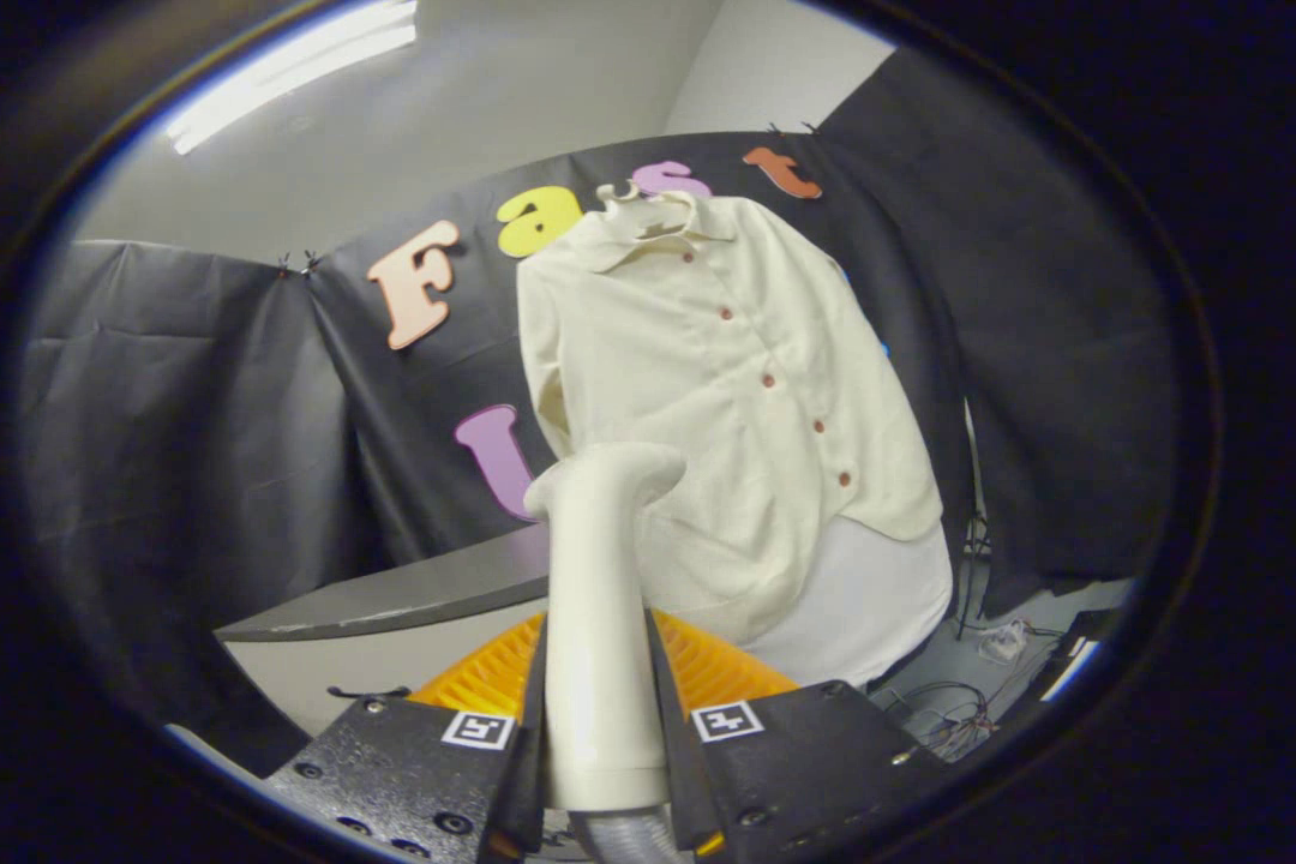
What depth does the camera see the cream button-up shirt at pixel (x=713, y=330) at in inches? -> about 16.0 inches
